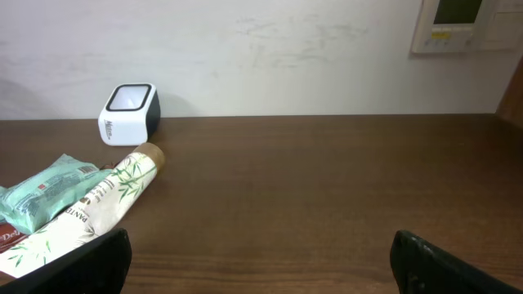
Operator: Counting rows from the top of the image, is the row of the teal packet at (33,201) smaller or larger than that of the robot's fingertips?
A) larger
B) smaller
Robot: B)
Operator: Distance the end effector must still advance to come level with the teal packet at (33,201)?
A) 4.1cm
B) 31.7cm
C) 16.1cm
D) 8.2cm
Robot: C)
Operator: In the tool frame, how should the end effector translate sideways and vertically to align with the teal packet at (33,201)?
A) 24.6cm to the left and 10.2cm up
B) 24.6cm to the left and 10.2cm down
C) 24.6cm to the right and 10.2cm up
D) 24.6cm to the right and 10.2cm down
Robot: B)
